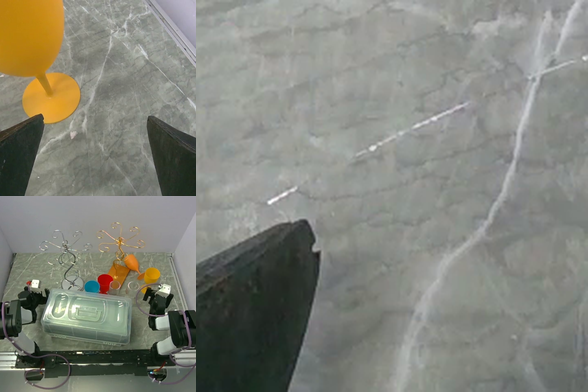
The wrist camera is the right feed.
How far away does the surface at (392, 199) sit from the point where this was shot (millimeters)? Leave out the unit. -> 185
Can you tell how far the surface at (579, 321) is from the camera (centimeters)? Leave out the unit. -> 17.1
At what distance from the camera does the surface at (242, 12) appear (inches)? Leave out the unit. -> 8.1
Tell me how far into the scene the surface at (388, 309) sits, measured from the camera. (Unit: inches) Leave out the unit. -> 7.0
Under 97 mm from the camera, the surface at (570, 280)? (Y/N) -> N
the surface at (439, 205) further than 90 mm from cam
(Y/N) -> Y
